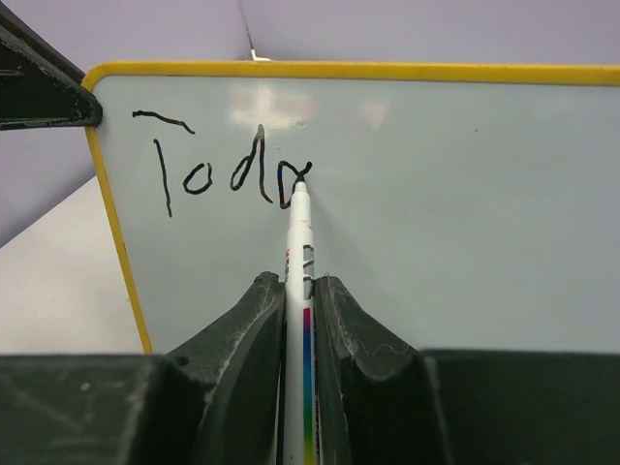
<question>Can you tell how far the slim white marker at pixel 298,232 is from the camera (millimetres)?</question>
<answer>157</answer>
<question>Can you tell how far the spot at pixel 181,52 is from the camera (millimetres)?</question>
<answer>679</answer>
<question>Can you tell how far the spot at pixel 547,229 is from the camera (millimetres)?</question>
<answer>164</answer>
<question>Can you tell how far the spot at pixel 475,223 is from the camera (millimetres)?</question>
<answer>173</answer>
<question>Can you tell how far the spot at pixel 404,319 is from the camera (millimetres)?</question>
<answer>211</answer>
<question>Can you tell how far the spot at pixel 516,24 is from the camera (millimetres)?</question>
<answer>488</answer>
